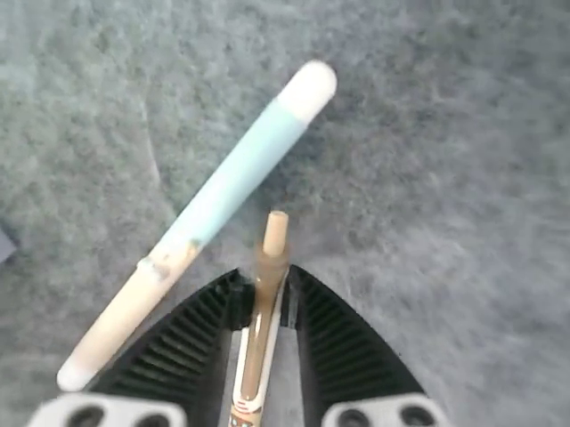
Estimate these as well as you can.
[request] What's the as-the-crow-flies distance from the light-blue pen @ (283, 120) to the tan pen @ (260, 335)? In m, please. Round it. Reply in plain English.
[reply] distance from the light-blue pen @ (283, 120) to the tan pen @ (260, 335) is roughly 0.07 m
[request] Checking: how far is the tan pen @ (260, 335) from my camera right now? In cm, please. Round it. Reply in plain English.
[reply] The tan pen @ (260, 335) appears at a camera distance of 13 cm.
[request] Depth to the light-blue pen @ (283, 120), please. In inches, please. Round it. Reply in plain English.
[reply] From the viewpoint of this photo, the light-blue pen @ (283, 120) is 4 in away.
